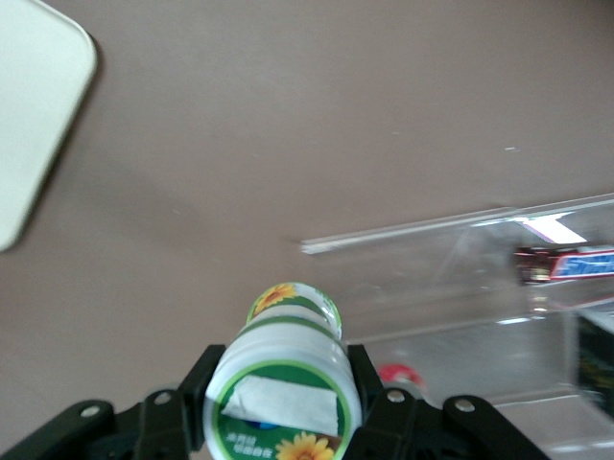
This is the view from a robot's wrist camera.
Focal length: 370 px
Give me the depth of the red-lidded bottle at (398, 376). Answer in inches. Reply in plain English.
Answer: The distance from the camera to the red-lidded bottle at (398, 376) is 16.0 inches.
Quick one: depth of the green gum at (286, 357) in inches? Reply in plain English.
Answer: The green gum at (286, 357) lies at roughly 4.6 inches from the camera.
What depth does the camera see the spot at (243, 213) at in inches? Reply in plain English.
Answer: From the viewpoint of this photo, the spot at (243, 213) is 15.7 inches away.
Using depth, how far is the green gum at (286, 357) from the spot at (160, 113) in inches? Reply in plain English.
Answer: distance from the green gum at (286, 357) to the spot at (160, 113) is roughly 13.6 inches
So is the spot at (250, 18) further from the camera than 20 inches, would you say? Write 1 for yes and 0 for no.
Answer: 0
